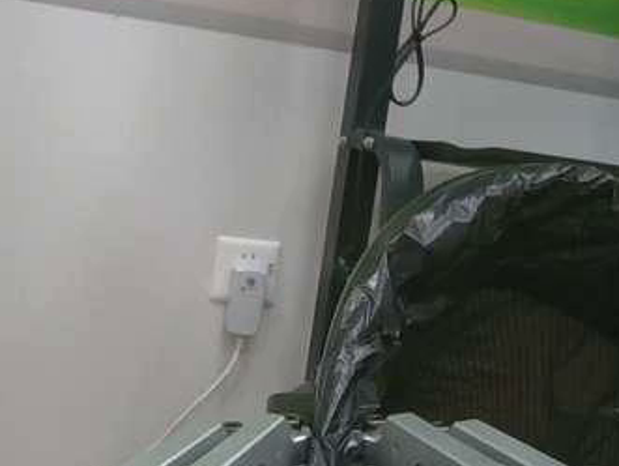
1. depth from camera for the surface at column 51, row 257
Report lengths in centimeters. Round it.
About 91 centimeters from the camera.
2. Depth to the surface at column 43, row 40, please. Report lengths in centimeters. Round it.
I'd say 86 centimeters.
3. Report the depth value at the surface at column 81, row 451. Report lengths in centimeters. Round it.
It's roughly 95 centimeters from the lens.
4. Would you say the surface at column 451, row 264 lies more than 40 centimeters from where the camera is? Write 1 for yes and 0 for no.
0
